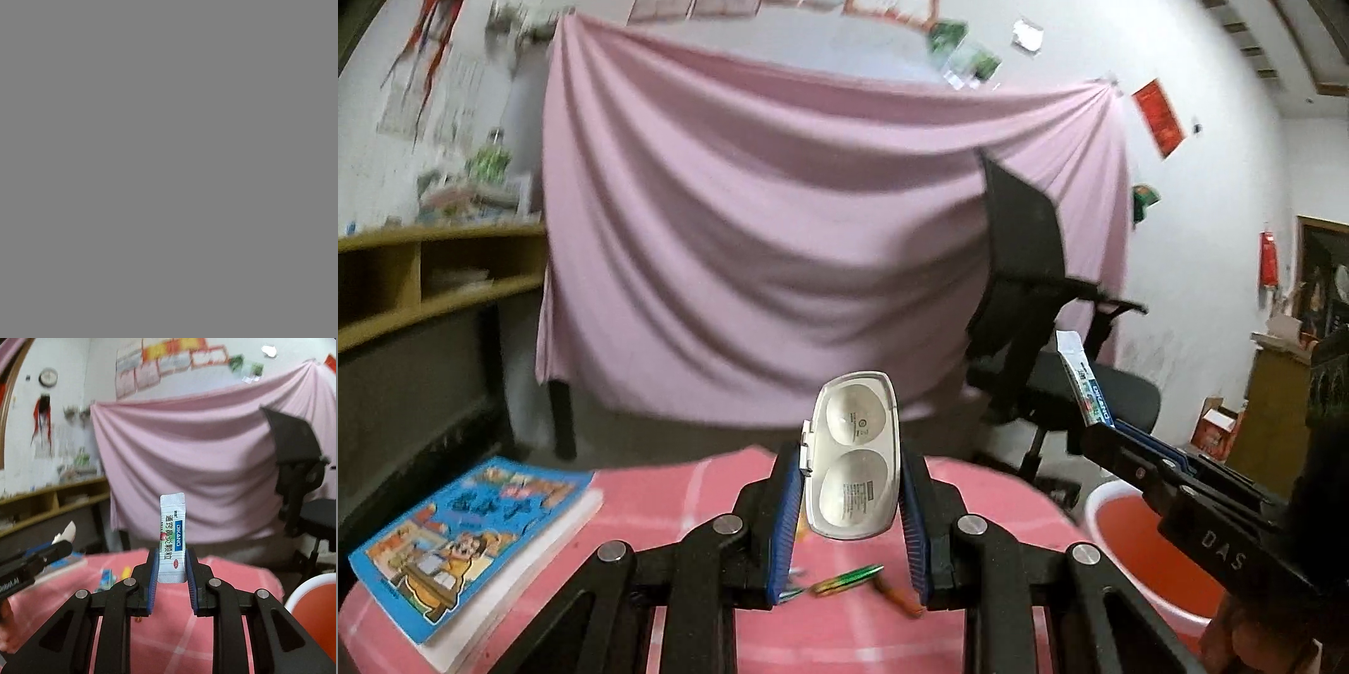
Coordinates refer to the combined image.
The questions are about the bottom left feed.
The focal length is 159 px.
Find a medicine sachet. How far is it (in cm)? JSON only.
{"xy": [173, 538], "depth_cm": 12.8}
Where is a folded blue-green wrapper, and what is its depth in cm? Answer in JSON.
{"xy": [105, 579], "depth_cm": 24.3}
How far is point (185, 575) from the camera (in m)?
0.111
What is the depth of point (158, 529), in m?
1.061
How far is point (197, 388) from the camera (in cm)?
82.2
